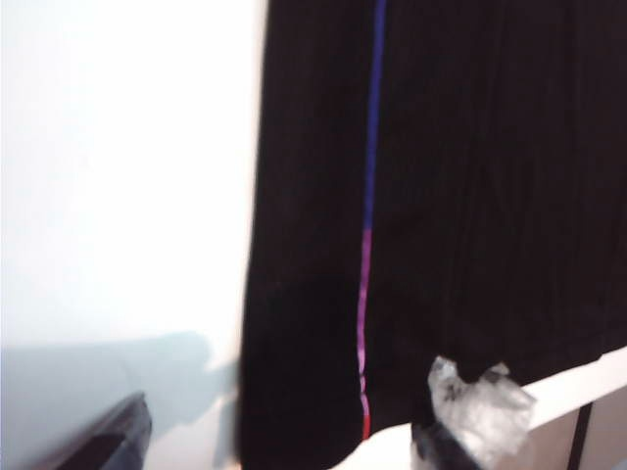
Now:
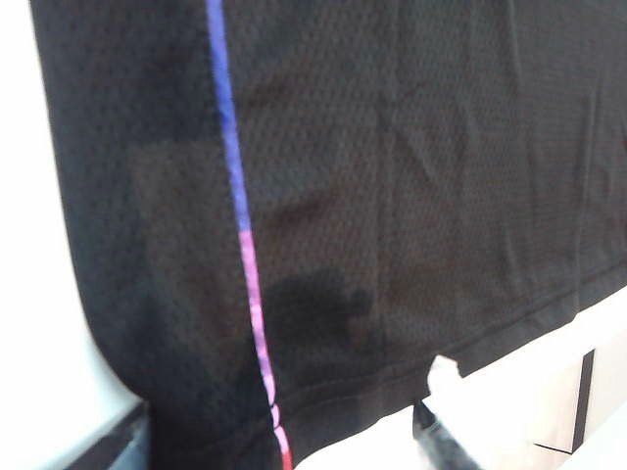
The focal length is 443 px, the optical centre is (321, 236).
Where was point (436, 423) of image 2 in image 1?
on the gripper
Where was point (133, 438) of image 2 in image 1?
on the gripper
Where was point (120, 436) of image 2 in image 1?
on the gripper
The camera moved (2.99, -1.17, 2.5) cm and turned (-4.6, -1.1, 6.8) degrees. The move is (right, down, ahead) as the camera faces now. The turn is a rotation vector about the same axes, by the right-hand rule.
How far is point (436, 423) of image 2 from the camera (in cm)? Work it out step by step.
In image 1: it moves with the camera, so can't triangulate
Depth by eye: about 8.6 cm
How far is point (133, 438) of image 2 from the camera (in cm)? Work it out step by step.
In image 1: it moves with the camera, so can't triangulate
Depth by eye: about 8.8 cm
